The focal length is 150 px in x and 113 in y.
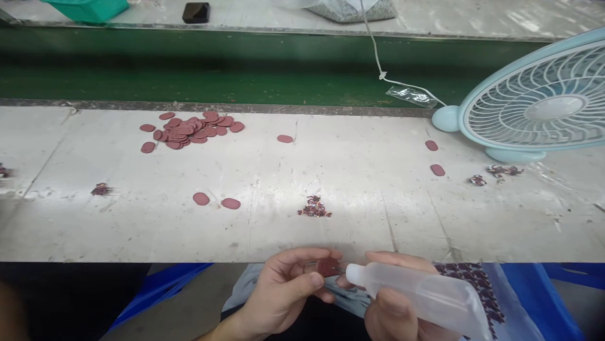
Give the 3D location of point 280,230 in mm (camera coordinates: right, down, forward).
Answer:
(-40, 144, 265)

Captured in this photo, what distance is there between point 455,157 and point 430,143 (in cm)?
6.5

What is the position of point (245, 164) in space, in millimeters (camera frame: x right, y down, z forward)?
(-120, -16, 313)

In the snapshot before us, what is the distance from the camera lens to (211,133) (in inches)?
13.21

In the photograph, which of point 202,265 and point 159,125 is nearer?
point 159,125

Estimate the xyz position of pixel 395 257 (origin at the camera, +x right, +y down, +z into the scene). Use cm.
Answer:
(8.2, 10.1, 13.1)

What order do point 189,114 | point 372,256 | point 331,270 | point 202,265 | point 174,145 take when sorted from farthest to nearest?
point 202,265 > point 189,114 > point 174,145 > point 331,270 > point 372,256

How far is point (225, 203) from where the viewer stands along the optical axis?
27.8 cm

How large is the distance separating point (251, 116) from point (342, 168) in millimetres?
265

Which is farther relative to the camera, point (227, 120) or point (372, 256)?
point (227, 120)

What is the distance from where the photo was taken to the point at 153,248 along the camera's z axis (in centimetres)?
24.8

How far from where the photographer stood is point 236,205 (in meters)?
0.277

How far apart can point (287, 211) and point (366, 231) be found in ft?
0.496

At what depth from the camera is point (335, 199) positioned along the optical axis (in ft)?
0.948

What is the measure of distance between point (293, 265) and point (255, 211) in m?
0.130

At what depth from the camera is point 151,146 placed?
0.323m

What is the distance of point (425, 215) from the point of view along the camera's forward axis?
0.292 meters

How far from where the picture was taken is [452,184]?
0.322m

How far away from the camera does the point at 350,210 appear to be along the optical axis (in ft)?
0.932

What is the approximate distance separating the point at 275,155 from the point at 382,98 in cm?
35.1

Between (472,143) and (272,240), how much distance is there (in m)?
0.526

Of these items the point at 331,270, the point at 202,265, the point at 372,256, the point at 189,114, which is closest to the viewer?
the point at 372,256

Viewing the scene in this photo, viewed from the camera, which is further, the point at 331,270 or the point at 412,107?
the point at 412,107
